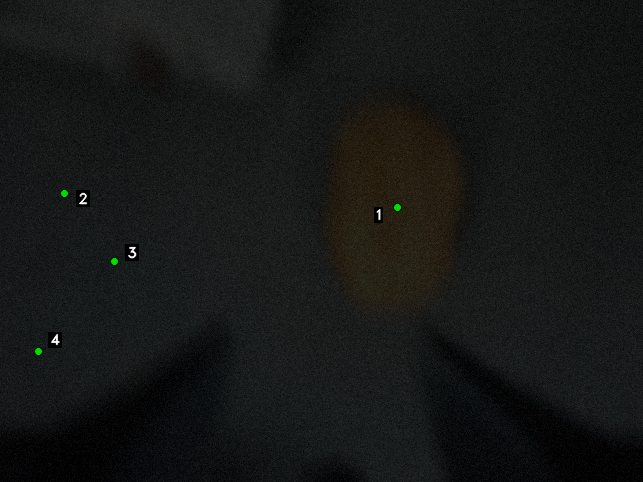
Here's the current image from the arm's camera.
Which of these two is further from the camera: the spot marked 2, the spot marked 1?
spot marked 2

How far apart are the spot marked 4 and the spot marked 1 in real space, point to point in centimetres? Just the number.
22.1

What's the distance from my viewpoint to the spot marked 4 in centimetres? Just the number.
29.4

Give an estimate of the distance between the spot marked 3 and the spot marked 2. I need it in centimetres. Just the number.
4.9

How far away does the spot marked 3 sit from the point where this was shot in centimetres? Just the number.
28.8

